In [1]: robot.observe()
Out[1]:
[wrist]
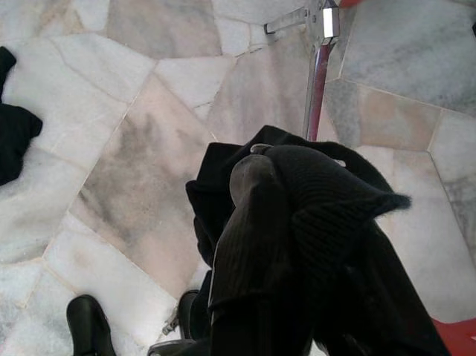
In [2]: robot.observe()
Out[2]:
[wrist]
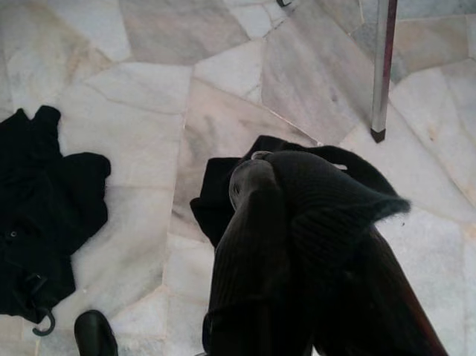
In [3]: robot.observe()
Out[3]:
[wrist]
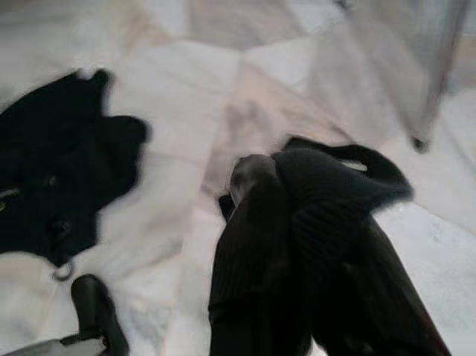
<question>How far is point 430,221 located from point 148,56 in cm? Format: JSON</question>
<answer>{"estimate_cm": 78.7}</answer>
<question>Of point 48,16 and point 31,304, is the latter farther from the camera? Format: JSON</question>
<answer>{"estimate": false}</answer>
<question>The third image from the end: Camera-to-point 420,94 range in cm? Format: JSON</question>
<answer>{"estimate_cm": 74.2}</answer>
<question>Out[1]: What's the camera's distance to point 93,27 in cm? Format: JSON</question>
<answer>{"estimate_cm": 75.0}</answer>
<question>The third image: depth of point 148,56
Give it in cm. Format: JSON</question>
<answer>{"estimate_cm": 80.2}</answer>
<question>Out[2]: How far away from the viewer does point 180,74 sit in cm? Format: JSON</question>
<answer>{"estimate_cm": 74.6}</answer>
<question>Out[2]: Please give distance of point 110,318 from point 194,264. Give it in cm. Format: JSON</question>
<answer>{"estimate_cm": 20.2}</answer>
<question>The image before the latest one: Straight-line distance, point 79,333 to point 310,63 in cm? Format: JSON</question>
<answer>{"estimate_cm": 79.3}</answer>
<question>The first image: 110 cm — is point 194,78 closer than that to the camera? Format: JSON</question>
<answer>{"estimate": true}</answer>
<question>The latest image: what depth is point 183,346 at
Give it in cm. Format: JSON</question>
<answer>{"estimate_cm": 60.1}</answer>
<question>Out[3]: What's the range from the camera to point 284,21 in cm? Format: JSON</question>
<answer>{"estimate_cm": 80.3}</answer>
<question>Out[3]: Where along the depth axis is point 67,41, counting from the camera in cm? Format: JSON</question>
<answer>{"estimate_cm": 83.2}</answer>
